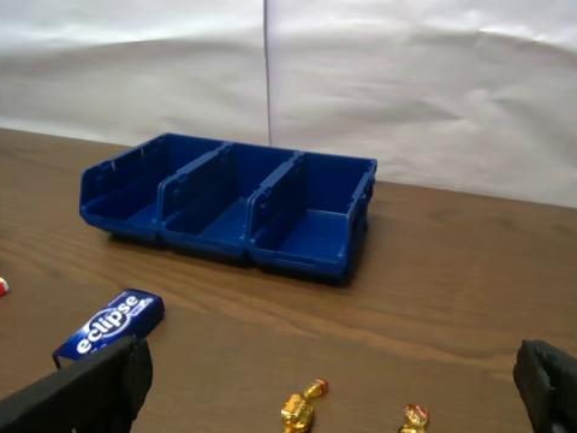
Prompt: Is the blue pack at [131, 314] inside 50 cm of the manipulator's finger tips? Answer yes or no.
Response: yes

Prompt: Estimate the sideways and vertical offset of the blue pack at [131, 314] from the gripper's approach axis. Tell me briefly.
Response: You'd move 16.6 cm to the left and 13.9 cm down.

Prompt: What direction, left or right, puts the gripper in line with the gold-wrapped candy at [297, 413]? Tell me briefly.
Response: For the gold-wrapped candy at [297, 413], it's left.

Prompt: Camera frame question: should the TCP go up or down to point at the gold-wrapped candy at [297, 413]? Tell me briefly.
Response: Camera frame says down.

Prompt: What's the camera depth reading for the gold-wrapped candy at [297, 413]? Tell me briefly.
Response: The depth is 26.3 cm.

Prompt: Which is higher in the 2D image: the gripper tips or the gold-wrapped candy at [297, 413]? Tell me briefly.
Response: The gripper tips are higher in the 2D image.

